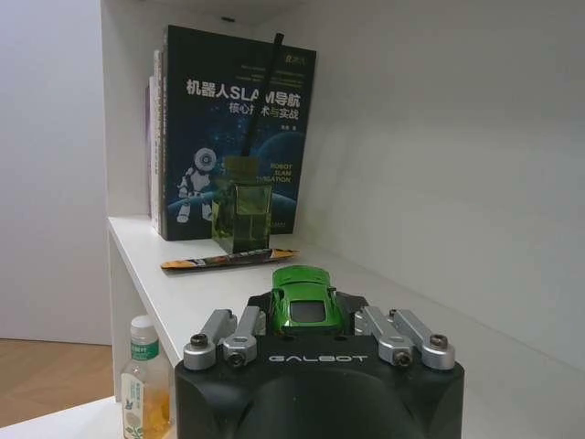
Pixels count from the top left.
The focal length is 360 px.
farthest of the surface at (207, 192) and the green diffuser bottle at (240, 206) ... the surface at (207, 192)
range to the surface at (259, 207) ... 41.8 cm
spatial distance the surface at (259, 207) to the green diffuser bottle at (240, 206) ... 2.2 cm
